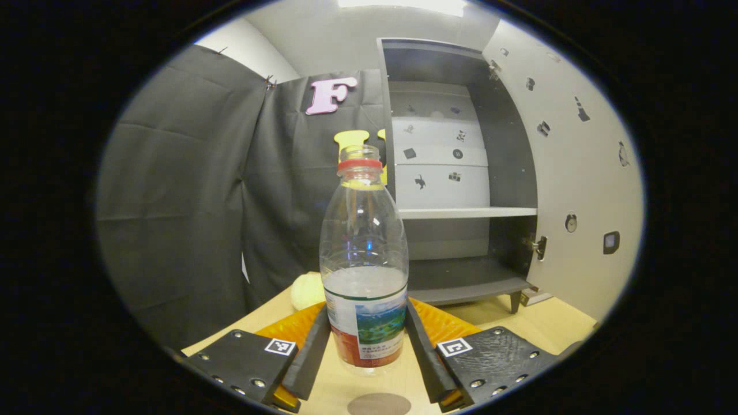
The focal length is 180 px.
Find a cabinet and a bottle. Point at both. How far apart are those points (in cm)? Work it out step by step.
Cabinet: at (461, 173), depth ≈ 59.7 cm
Bottle: at (364, 253), depth ≈ 9.8 cm
Difference in the image plane ≈ 38.7 cm
Depth difference = 59.7 - 9.8 = 49.9 cm
Straight-line distance = √(difference in the image plane² + depth difference²) = √(38.7² + 49.9²) = 63.1 cm
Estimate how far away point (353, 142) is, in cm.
79.8
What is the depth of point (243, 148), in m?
0.776
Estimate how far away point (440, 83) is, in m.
0.609
